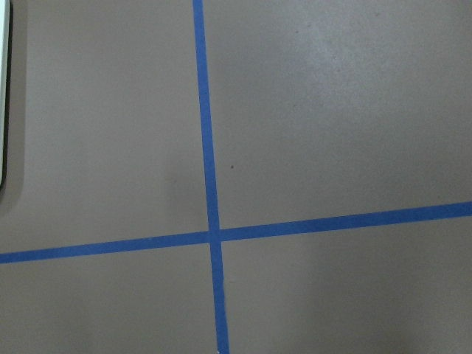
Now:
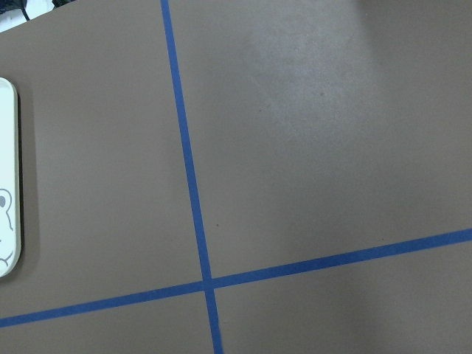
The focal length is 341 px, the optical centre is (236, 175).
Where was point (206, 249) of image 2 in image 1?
[215, 195]
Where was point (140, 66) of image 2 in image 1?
out of view
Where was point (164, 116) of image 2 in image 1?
[178, 34]
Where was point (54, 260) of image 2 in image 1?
[38, 195]
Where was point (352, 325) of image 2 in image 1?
[388, 298]
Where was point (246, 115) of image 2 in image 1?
[279, 37]
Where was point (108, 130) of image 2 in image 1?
[111, 49]
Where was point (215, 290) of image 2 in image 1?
[222, 243]
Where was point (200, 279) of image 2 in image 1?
[206, 229]
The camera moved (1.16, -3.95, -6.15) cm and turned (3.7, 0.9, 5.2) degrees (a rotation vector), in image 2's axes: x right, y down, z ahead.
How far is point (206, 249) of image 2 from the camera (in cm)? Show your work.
In image 1: (215, 195)
Lens distortion: small
Corrected for the turn = (215, 195) rotated by (-3.7, -0.9, -5.2) degrees = (212, 219)
Shift in y = 219 - 249 = -30 px
Pixels from centre = 219 - 175 = 44 px
Depth = (focal length * move down - pixels from centre * move ahead) / shift = (341 * (-3.95) - 44 * (-6.15)) / (-30) = (-1346.95 - (-270.6)) / (-30) = -1076.35 / (-30) = 35.9 cm
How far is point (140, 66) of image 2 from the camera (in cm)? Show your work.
In image 1: out of view, so can't triangulate
Estimated depth: about 42.0 cm
